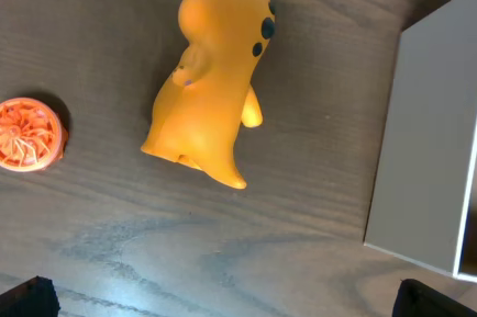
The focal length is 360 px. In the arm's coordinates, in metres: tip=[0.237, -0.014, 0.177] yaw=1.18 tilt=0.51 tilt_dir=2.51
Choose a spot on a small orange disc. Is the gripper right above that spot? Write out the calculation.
Small orange disc: pixel (25, 136)
Where the gripper would land: (187, 223)
Gap right in the picture ≈ -0.113 m
Gap up in the picture ≈ 0.063 m
Picture right, in the arm's axes = (cos(yaw), sin(yaw)) = (cos(1.18), sin(1.18)) = (0.381, 0.925)
Picture up, in the arm's axes = (-sin(yaw), cos(yaw)) = (-0.925, 0.381)
Move = gap right × picture right + gap up × picture up = -0.113 × (0.381, 0.925) + 0.063 × (-0.925, 0.381) = (-0.101, -0.081) m
Goal = tip + move = (0.237, -0.014) + (-0.101, -0.081) = (0.136, -0.095) m
Length of the move = √((-0.101)² + (-0.081)²) = 0.129 m
Lined up (within 0.02 m)? 0.129 ≥ 0.02, so no
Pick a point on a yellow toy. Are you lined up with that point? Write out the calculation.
Yellow toy: pixel (207, 99)
Where the gripper would land: (187, 223)
Gap right in the picture ≈ 0.008 m
Gap up in the picture ≈ 0.083 m
Picture right, in the arm's axes = (cos(yaw), sin(yaw)) = (cos(1.18), sin(1.18)) = (0.381, 0.925)
Picture up, in the arm's axes = (-sin(yaw), cos(yaw)) = (-0.925, 0.381)
Move = gap right × picture right + gap up × picture up = 0.008 × (0.381, 0.925) + 0.083 × (-0.925, 0.381) = (-0.074, 0.039) m
Goal = tip + move = (0.237, -0.014) + (-0.074, 0.039) = (0.163, 0.025) m
Length of the move = √((-0.074)² + 0.039²) = 0.084 m
Lined up (within 0.02 m)? 0.084 ≥ 0.02, so no
